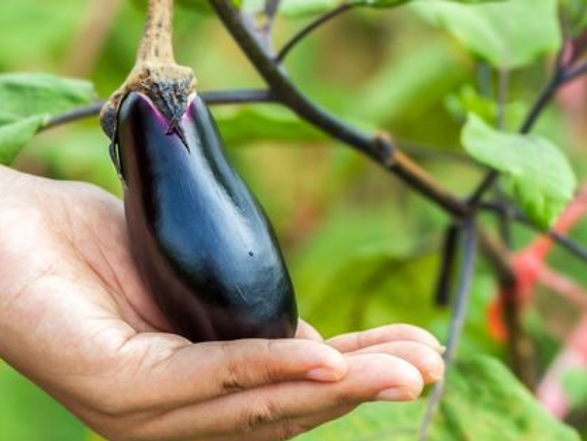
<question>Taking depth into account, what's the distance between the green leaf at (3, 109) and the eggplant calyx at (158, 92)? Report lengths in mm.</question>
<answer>The estimated distance from the eggplant calyx at (158, 92) to the green leaf at (3, 109) is 161 mm.</answer>
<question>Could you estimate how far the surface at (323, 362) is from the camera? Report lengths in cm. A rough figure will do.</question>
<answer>In camera coordinates, the surface at (323, 362) has a depth of 63 cm.</answer>
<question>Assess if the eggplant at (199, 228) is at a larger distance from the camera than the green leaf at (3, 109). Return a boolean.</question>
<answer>False</answer>
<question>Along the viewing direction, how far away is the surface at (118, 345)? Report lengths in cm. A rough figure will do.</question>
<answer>Along the camera's viewing axis, the surface at (118, 345) is 66 cm out.</answer>
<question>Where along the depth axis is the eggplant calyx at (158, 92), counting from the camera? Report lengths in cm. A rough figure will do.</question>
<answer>In camera coordinates, the eggplant calyx at (158, 92) has a depth of 67 cm.</answer>
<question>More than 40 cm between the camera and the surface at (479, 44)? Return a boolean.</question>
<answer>True</answer>
